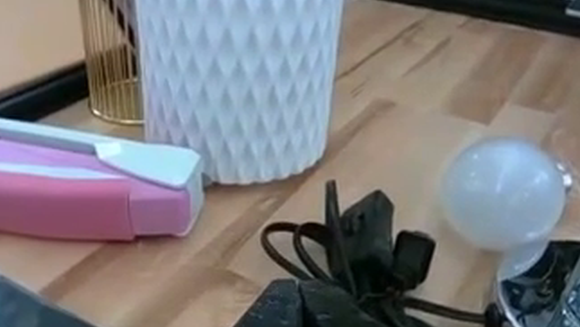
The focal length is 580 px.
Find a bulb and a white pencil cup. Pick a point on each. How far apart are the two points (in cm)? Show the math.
Bulb: at (501, 185), depth ~ 28.1 cm
White pencil cup: at (239, 36), depth ~ 29.3 cm
Gap across the image ~ 14.8 cm
Depth gap = 29.3 - 28.1 = 1.2 cm
Total distance = sqrt(gap across the image**2 + depth gap**2) = sqrt(14.8**2 + 1.2**2) = 14.8 cm
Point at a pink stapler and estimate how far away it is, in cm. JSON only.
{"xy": [47, 182], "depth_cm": 29.6}
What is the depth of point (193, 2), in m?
0.29
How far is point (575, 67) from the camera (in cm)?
53.0
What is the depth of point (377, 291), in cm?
23.9
